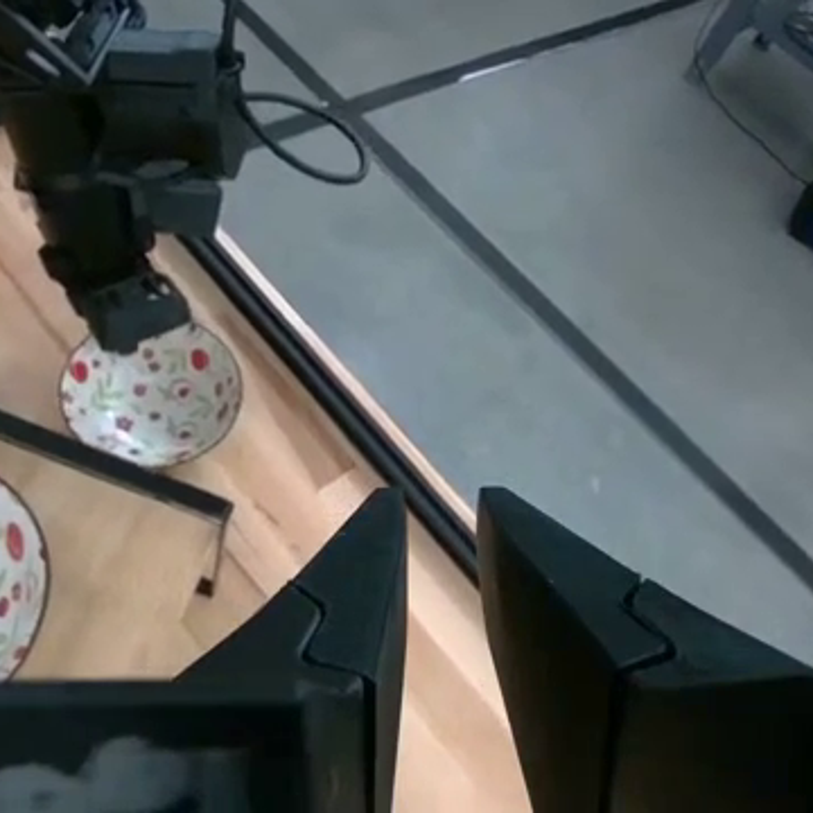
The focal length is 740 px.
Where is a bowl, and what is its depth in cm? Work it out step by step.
Location: (152, 398)
Edges: (64, 412), (243, 385)
Span in pixels = √((243 − 64)² + (412 − 385)²) = 181 px
Real span ≈ 12.2 cm
Distance from the camera = focal length × real span ÷ span in pixels = 740 × 12.2 ÷ 181 = 49.9 cm
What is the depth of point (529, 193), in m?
2.223
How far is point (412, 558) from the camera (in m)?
0.559
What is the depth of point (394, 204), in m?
2.049
